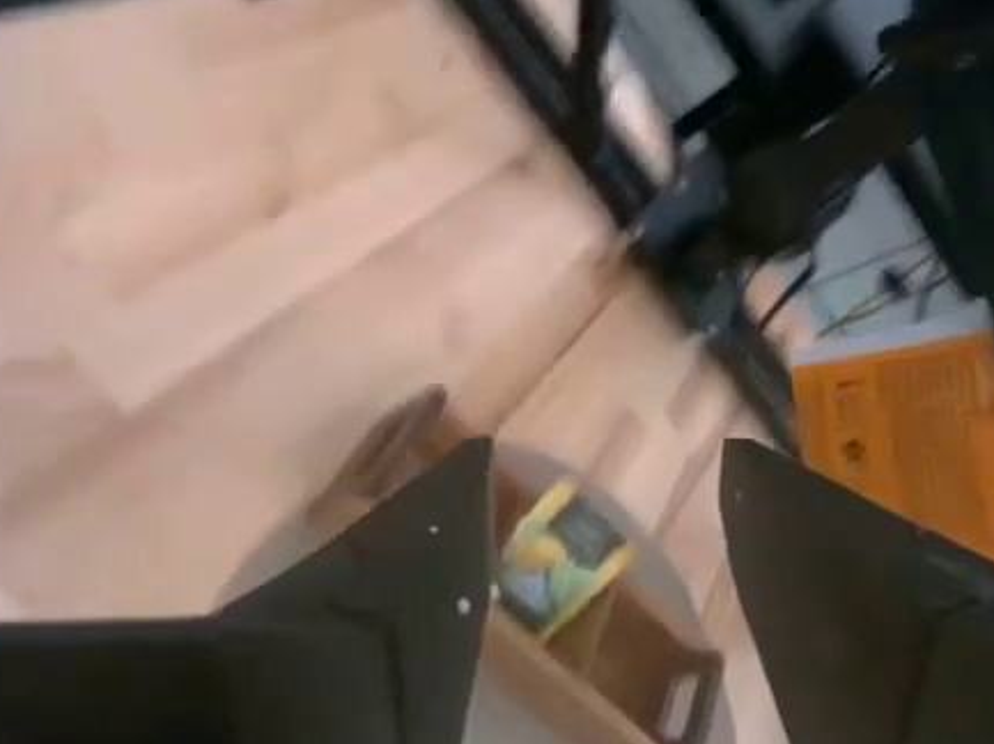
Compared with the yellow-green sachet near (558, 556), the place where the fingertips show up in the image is higher.
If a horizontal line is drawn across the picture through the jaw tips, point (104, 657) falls below it.
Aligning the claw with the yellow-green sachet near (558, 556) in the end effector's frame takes 0.4 cm to the left and 20.2 cm down.
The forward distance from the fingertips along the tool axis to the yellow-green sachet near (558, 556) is 25.1 cm.
